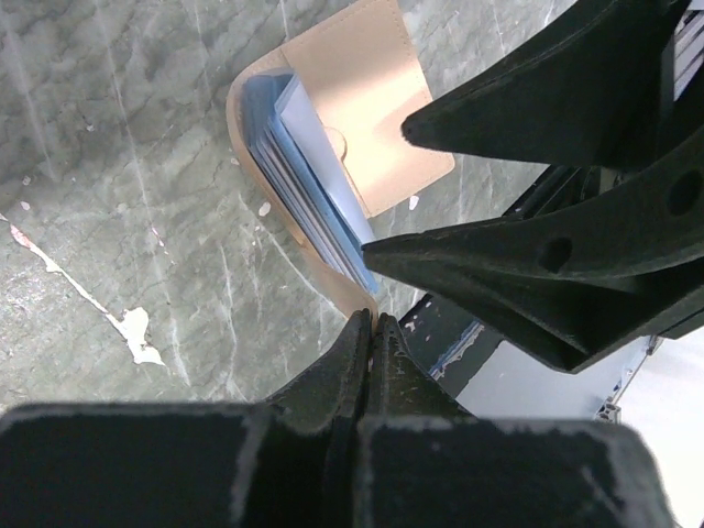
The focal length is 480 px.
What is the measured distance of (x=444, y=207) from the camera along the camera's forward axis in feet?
1.083

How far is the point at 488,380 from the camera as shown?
17.53 inches

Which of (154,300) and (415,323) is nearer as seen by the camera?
(154,300)

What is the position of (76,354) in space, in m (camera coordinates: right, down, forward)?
(-0.116, 0.038, 0.211)

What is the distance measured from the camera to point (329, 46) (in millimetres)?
227

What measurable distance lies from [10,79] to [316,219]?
0.365ft

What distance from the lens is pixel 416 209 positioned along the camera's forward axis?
12.32 inches

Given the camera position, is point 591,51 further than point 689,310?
Yes

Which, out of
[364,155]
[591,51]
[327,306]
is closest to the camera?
[591,51]

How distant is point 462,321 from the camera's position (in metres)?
0.388

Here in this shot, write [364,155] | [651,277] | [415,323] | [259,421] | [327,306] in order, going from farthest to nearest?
[415,323], [327,306], [364,155], [651,277], [259,421]

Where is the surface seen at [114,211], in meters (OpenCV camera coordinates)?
(-0.096, -0.021, 0.202)

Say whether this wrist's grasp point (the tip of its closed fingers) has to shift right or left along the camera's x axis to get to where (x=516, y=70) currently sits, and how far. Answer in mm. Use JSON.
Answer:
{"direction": "right", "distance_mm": 43}

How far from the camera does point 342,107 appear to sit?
23.7cm

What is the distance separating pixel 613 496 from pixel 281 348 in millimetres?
259

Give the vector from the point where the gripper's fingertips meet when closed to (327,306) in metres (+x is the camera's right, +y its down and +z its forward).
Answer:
(-0.023, 0.007, 0.141)

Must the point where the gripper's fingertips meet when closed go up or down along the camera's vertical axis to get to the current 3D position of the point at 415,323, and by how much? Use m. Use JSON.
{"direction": "down", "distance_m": 0.026}

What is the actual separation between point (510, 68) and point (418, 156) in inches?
4.93

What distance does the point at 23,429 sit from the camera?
35 millimetres

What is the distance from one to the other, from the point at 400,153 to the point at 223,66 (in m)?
0.101

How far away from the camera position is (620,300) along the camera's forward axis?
11.4 cm

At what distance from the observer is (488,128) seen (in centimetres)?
16.7

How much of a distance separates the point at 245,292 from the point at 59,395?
0.296ft

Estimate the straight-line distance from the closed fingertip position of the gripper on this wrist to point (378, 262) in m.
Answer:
0.020

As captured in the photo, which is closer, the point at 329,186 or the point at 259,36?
the point at 329,186

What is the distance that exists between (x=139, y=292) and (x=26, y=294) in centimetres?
4.0

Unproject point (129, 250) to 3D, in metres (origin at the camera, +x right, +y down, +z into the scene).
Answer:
(-0.094, -0.006, 0.210)
